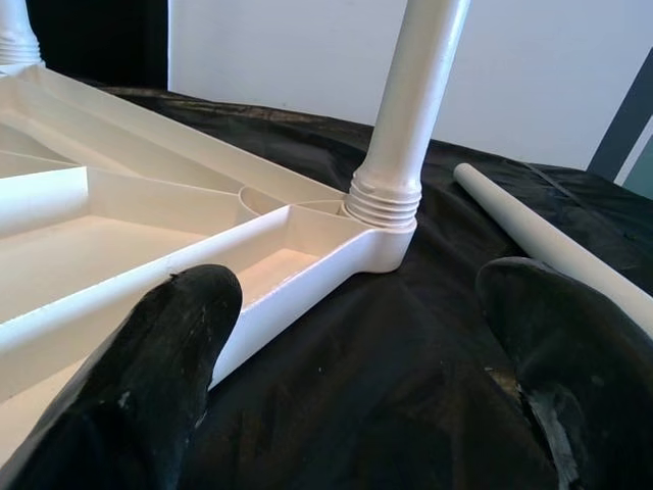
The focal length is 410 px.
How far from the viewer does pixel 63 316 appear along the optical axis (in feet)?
0.454

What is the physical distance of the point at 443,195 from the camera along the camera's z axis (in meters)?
0.415

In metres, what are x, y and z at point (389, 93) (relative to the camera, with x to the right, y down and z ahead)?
(0.035, -0.083, 0.237)

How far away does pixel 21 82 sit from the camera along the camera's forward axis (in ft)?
1.286

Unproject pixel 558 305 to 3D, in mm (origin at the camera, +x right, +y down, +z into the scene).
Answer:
(42, 12, 73)

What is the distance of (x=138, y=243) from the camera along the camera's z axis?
229mm

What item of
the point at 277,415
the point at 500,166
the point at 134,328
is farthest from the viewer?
the point at 500,166

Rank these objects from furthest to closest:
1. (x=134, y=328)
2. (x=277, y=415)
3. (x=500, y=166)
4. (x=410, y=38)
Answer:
(x=500, y=166) → (x=410, y=38) → (x=277, y=415) → (x=134, y=328)

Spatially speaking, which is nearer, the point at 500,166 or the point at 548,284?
the point at 548,284

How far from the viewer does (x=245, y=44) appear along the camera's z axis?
0.625m

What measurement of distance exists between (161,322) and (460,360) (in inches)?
6.22

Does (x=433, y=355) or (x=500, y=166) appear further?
(x=500, y=166)

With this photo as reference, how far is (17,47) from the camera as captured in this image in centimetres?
43.9

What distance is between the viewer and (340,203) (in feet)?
0.861

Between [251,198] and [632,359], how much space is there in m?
0.236

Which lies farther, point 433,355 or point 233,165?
point 233,165

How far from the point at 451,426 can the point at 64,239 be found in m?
0.215

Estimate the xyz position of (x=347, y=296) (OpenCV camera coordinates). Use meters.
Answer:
(0.011, 0.033, 0.228)

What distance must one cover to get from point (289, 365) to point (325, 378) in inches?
0.66

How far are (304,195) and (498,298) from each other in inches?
7.64

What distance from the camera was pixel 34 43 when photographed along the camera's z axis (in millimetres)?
455

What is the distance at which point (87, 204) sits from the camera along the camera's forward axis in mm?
248

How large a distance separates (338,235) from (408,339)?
76 millimetres
